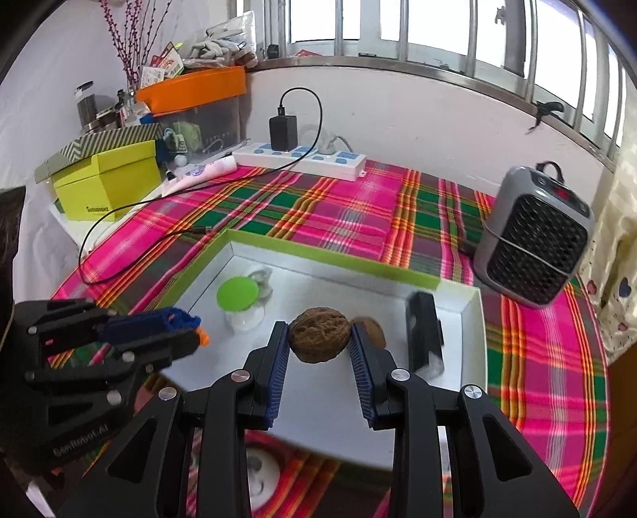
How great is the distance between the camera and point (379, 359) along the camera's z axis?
89mm

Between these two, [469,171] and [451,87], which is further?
[469,171]

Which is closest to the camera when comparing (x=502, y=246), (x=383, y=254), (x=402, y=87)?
(x=502, y=246)

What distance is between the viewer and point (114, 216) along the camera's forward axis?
0.31 meters

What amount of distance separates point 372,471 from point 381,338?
0.301 ft

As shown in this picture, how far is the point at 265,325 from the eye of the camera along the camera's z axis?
0.19 meters

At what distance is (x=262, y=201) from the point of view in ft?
1.08

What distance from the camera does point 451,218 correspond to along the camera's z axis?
31.0cm

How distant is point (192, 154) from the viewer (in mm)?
461

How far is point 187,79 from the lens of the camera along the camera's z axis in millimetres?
322

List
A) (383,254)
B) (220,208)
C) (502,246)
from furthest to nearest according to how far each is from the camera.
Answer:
(220,208) > (383,254) > (502,246)

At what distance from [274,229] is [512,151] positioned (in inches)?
19.32

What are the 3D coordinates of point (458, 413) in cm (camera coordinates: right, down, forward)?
(4.7, 4.8, 6.0)

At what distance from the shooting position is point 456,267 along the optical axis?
234mm

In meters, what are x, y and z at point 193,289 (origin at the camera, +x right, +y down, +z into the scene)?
(-0.109, 0.019, 0.197)

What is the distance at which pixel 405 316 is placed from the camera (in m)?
0.19

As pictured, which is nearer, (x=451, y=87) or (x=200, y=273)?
(x=200, y=273)

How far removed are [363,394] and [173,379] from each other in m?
0.15

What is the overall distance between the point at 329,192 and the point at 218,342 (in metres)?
0.26

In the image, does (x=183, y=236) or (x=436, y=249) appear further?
(x=183, y=236)

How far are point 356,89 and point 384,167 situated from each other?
188 mm

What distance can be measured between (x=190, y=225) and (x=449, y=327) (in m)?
0.32

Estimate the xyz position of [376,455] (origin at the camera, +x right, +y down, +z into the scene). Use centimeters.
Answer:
(3.8, 12.0, 11.8)
